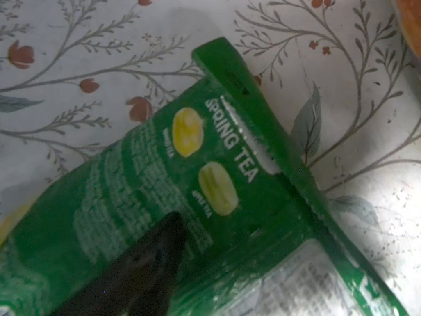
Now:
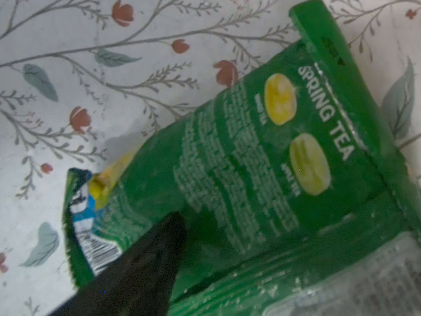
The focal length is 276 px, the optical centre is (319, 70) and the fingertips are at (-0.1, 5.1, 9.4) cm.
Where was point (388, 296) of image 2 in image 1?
[296, 302]
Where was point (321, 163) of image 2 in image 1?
[228, 187]
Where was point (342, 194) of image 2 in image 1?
[250, 212]
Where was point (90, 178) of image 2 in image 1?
out of view
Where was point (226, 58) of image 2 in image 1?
[139, 94]
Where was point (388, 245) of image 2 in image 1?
[294, 253]
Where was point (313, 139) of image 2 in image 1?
[219, 166]
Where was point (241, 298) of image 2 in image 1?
out of view
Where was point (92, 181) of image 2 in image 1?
out of view
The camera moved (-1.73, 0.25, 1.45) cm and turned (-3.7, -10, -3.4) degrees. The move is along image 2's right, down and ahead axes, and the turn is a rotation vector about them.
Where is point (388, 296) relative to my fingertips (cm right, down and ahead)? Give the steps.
In image 1: (296, 302)
Lens distortion: small
Corrected for the turn = (296, 302) rotated by (3.7, 10, 3.4) degrees = (332, 272)
Disparity in x = 332 - 388 = -56 px
Pixels from centre = 332 - 319 = 13 px
Depth = (focal length · move right - pixels from centre · move ahead) / disparity = (276 · (-1.73) - 13 · 1.45) / (-56) = (-477.48 - 18.85) / (-56) = -496.33 / (-56) = 8.9 cm
Right of the camera ≈ 2.2 cm
Down from the camera ≈ 6.8 cm
From the fingertips = (right, down, depth) - fingertips = (2.2, 6.8, 8.9) - (-0.1, 5.1, 9.4) = (2.3, 1.7, -0.5) cm
Between the fingers? maybe
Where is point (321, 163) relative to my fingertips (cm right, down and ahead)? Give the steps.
In image 1: (228, 187)
Lens distortion: small
Corrected for the turn = (228, 187) rotated by (3.7, 10, 3.4) degrees = (275, 158)
Disparity in x = 275 - 321 = -46 px
Pixels from centre = 275 - 319 = -44 px
Depth = (focal length · move right - pixels from centre · move ahead) / disparity = (276 · (-1.73) - (-44) · 1.45) / (-46) = (-477.48 - (-63.8)) / (-46) = -413.68 / (-46) = 9.0 cm
Right of the camera ≈ 0.1 cm
Down from the camera ≈ 2.8 cm
From the fingertips = (right, down, depth) - fingertips = (0.1, 2.8, 9.0) - (-0.1, 5.1, 9.4) = (0.2, -2.3, -0.4) cm
Between the fingers? no
